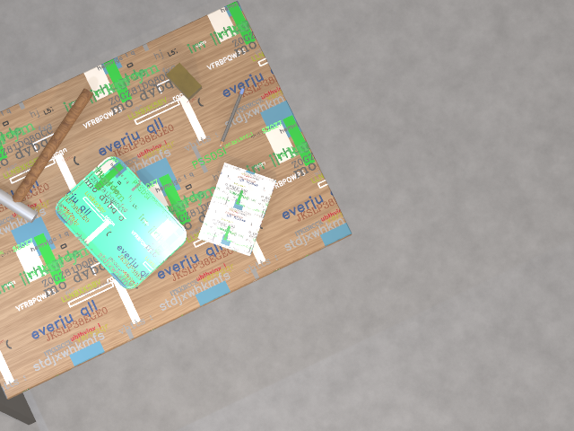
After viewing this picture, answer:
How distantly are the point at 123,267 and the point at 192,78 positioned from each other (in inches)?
17.41

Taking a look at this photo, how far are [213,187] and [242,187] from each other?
0.066 meters

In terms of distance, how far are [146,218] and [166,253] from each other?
0.292 feet

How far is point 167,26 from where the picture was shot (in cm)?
559.7

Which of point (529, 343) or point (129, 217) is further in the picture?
point (529, 343)

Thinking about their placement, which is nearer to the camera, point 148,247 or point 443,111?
point 148,247

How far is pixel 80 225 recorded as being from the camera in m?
4.842

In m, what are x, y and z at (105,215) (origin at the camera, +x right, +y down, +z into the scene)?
(-0.399, 0.001, 4.845)

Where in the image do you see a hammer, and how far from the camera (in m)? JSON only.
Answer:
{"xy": [43, 161], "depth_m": 4.840}

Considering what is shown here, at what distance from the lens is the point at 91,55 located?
18.323 ft

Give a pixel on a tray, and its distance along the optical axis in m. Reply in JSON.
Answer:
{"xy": [121, 223], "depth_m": 4.843}

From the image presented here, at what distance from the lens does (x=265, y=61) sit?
4902 millimetres

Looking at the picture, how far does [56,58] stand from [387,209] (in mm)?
921

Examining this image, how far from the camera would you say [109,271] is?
4.808 m

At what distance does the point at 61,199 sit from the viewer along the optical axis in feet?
15.847

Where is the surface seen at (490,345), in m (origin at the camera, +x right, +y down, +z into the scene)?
(0.505, 0.322, 5.487)

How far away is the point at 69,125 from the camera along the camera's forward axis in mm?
4854

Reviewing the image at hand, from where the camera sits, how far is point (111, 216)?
4.845m

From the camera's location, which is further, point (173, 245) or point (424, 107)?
point (424, 107)
